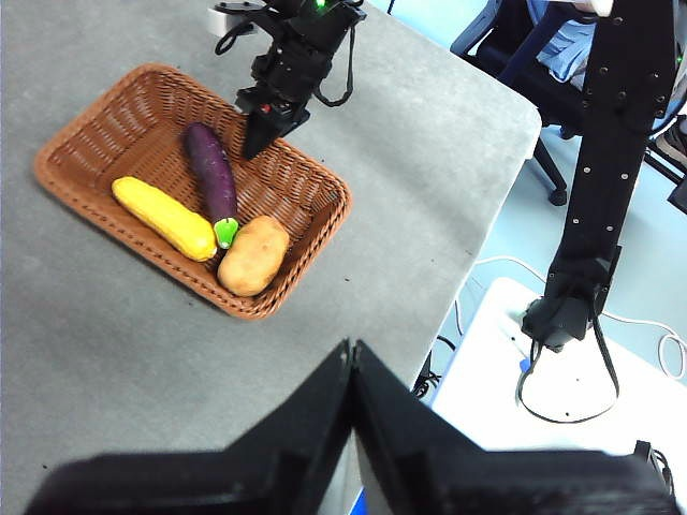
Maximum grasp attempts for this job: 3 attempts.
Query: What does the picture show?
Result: A robot arm reaches into a brown basket holding a yellow item, a purple eggplant and a potato-like item on a gray table.
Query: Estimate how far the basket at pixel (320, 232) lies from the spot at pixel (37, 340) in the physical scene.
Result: About 30.0 cm
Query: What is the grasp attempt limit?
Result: The limit is 3 attempts.
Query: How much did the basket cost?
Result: I can't tell the basket's price from the photo.
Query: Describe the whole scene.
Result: A brown woven basket with three produce items sits on a gray tabletop, with a black robot arm reaching into it. Another black arm hangs over a white surface on the right, and dark gripper fingers are blurred at the bottom. A chair and white cables are visible in the background.
